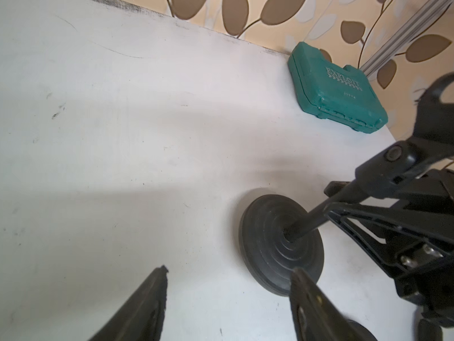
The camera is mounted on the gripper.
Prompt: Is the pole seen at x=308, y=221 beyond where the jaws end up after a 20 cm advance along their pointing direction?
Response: No

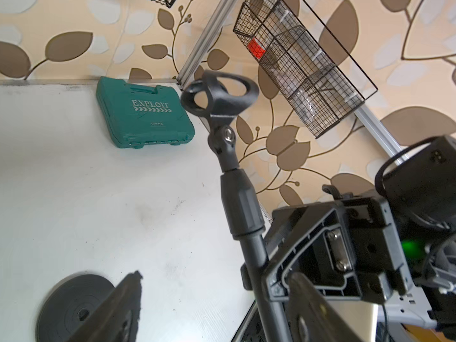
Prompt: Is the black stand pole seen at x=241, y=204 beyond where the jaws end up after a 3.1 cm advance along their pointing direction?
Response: Yes

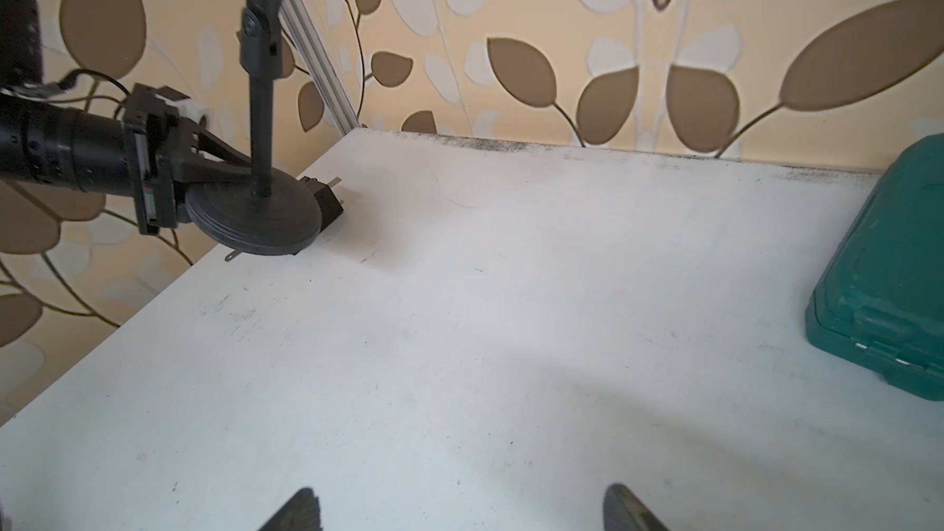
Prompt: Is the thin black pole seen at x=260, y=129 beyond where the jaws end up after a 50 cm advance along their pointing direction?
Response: No

